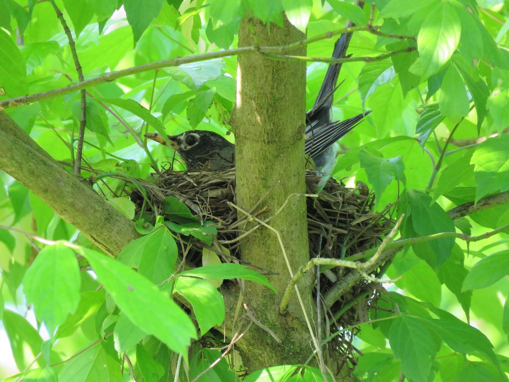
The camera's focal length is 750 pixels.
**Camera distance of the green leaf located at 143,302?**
About 52.4 centimetres.

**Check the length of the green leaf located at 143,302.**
About 10.0 centimetres.

